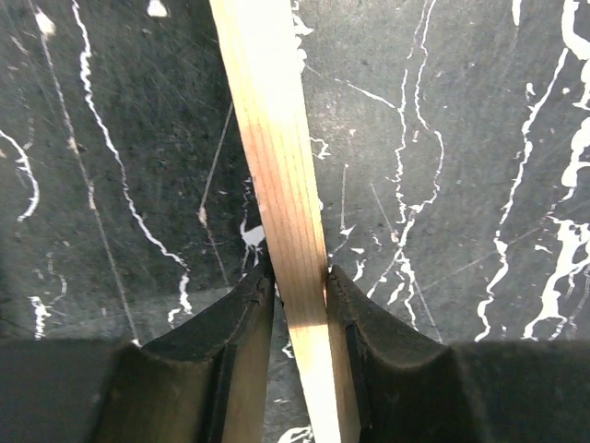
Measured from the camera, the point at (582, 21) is 12 centimetres away.
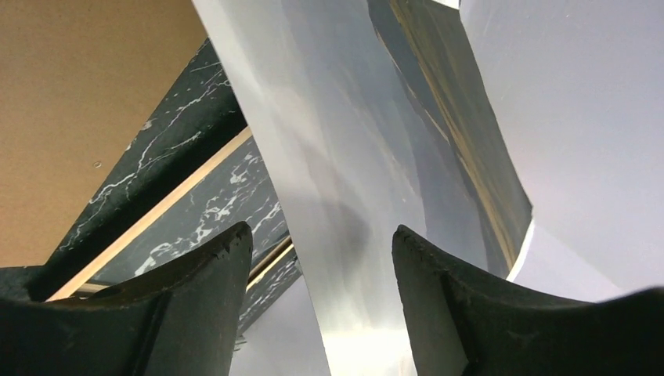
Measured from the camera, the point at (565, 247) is 81 centimetres away.
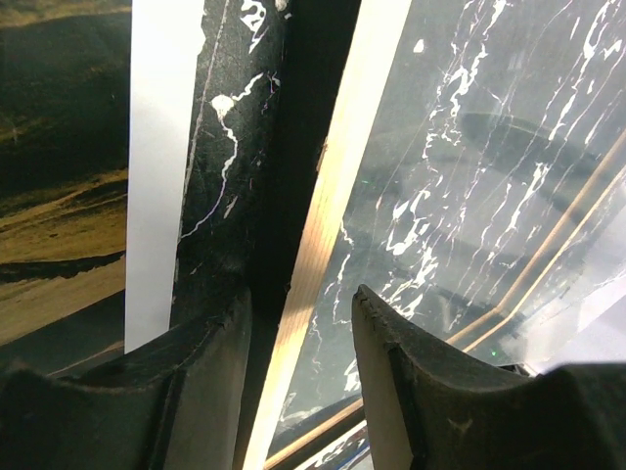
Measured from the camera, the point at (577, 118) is 26 centimetres away.
